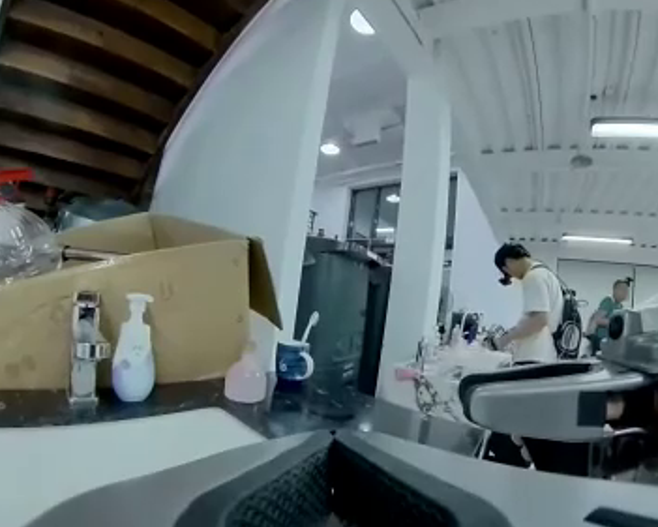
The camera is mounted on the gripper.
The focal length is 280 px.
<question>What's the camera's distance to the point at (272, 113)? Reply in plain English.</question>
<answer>From the viewpoint of this photo, the point at (272, 113) is 4.0ft away.</answer>
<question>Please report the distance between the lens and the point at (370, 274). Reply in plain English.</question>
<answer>The point at (370, 274) lies at roughly 5.5ft from the camera.</answer>
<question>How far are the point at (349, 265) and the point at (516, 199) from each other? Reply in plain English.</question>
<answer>As the crow flies, the point at (349, 265) to the point at (516, 199) is 12.9ft.</answer>
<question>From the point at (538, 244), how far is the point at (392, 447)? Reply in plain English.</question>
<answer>The straight-line distance between the point at (538, 244) and the point at (392, 447) is 19.4ft.</answer>
